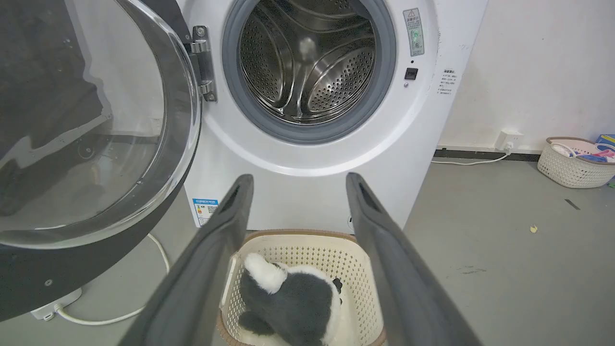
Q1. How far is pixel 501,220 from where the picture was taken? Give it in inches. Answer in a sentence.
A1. The estimated depth of pixel 501,220 from the camera is 32.0 in.

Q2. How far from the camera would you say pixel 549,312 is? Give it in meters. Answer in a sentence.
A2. The range from the camera to pixel 549,312 is 0.543 m.

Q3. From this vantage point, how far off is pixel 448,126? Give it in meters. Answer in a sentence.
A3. Pixel 448,126 sits 1.077 m from the camera.

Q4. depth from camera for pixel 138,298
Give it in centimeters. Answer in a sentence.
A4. Pixel 138,298 has a depth from the camera of 53.9 cm.

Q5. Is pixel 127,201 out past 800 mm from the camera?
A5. No

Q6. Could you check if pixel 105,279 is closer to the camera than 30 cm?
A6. No

